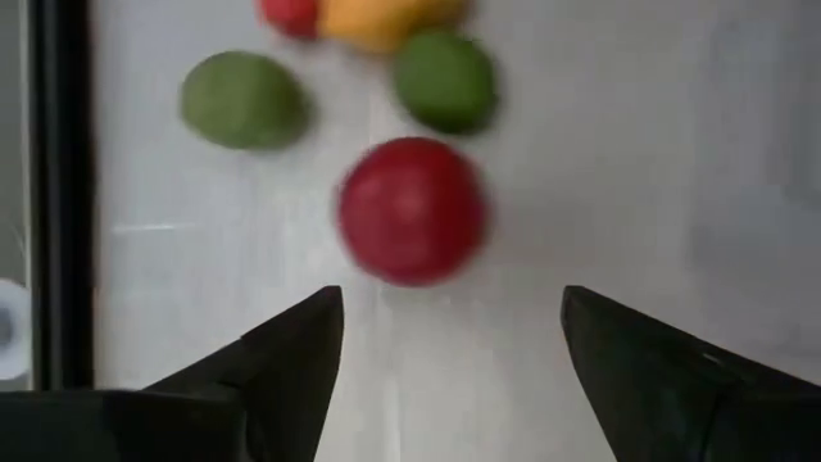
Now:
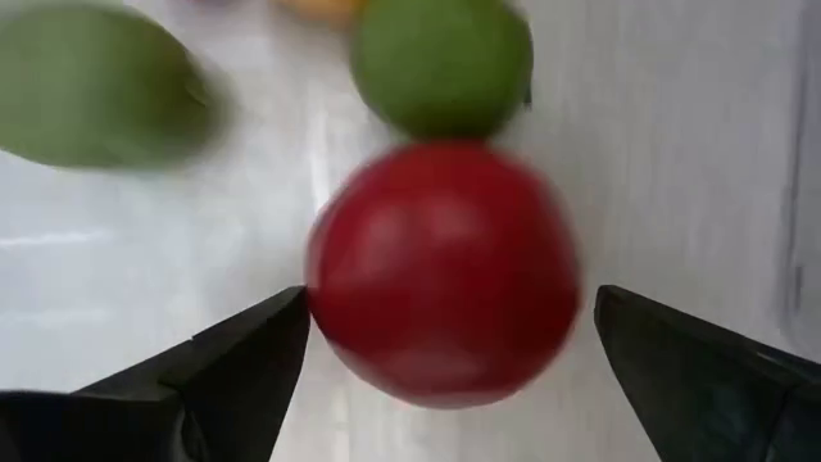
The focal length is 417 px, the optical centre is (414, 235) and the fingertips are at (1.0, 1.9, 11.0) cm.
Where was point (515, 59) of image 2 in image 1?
[484, 85]
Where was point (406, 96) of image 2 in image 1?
[422, 105]
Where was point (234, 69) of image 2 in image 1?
[321, 86]
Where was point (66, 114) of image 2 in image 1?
[232, 116]
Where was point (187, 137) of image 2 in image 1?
[292, 130]
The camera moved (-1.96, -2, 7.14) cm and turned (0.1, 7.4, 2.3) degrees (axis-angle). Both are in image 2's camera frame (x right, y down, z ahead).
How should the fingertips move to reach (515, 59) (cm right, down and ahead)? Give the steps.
In image 1: (484, 85)
Lens distortion: small
Corrected for the turn = (484, 85) rotated by (-0.1, -7.4, -2.3) degrees = (424, 86)
Shift in x = 424 − 515 = -91 px
Pixels from centre = 424 − 414 = 10 px
Depth = (focal length × move right − pixels from centre × move ahead) ÷ shift = (417 × (-1.96) − 10 × 7.14) ÷ (-91) = (-817.32 − 71.4) ÷ (-91) = -888.72 ÷ (-91) = 9.8 cm
Right of the camera = (x − centre x) × depth ÷ focal length = (515 − 414) × 9.8 ÷ 417 = 2.4 cm
Down from the camera = (y − centre y) × depth ÷ focal length = (59 − 235) × 9.8 ÷ 417 = -4.1 cm
From the fingertips = (right, down, depth) − fingertips = (2.4, -4.1, 9.8) − (1.0, 1.9, 11.0) = (1.4, -6.0, -1.2) cm
Between the fingers? no
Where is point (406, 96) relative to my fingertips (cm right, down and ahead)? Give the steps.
In image 1: (422, 105)
Lens distortion: small
Corrected for the turn = (422, 105) rotated by (-0.1, -7.4, -2.3) degrees = (363, 106)
Shift in x = 363 − 406 = -43 px
Pixels from centre = 363 − 414 = -51 px
Depth = (focal length × move right − pixels from centre × move ahead) ÷ shift = (417 × (-1.96) − (-51) × 7.14) ÷ (-43) = (-817.32 − (-364.14)) ÷ (-43) = -453.18 ÷ (-43) = 10.5 cm
Right of the camera = (x − centre x) × depth ÷ focal length = (406 − 414) × 10.5 ÷ 417 = -0.2 cm
Down from the camera = (y − centre y) × depth ÷ focal length = (96 − 235) × 10.5 ÷ 417 = -3.5 cm
From the fingertips = (right, down, depth) − fingertips = (-0.2, -3.5, 10.5) − (1.0, 1.9, 11.0) = (-1.2, -5.4, -0.5) cm
Between the fingers? no
